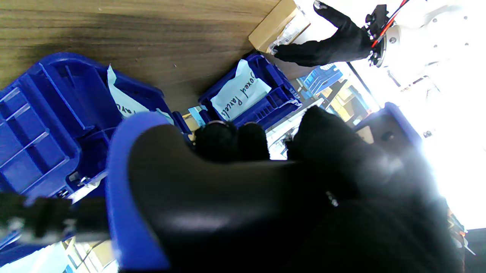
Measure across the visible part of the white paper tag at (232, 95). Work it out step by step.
Real span: about 12.6 cm
Opposite edges: (216, 110), (255, 76)
Span in pixels = sqrt((255 - 216)^2 + (110 - 76)^2) = 52 px
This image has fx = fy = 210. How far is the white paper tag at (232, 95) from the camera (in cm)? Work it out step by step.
Distance from the camera = focal length * real span / span in pixels = 210 * 12.6 / 52 = 50.9 cm
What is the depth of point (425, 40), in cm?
34.3
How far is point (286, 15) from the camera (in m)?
0.386
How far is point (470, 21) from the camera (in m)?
0.311
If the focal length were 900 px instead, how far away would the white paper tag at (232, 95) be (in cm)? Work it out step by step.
Distance from the camera = focal length * real span / span in pixels = 900 * 12.6 / 52 = 218.1 cm
